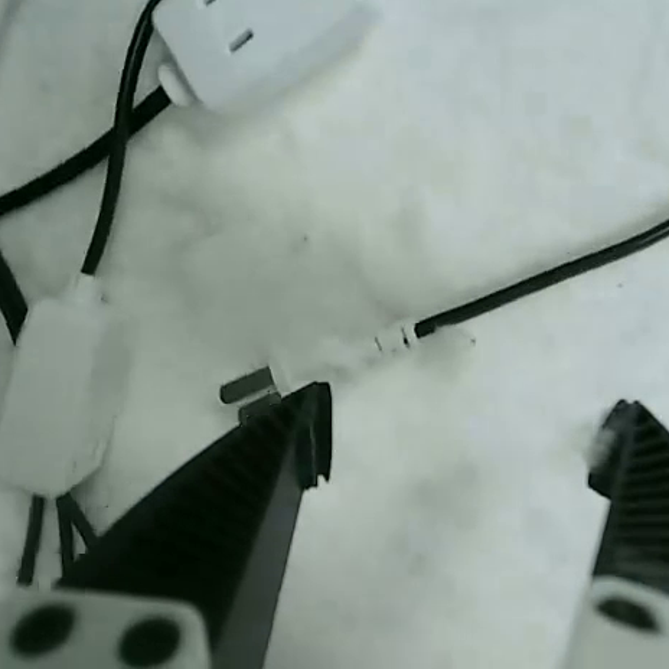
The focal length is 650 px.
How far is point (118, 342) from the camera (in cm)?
18.0
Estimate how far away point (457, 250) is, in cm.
16.9
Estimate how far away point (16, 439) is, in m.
0.163
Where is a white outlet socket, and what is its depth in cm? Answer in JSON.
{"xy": [261, 20], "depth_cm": 14.8}
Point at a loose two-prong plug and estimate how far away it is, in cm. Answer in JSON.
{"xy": [348, 351], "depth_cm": 17.8}
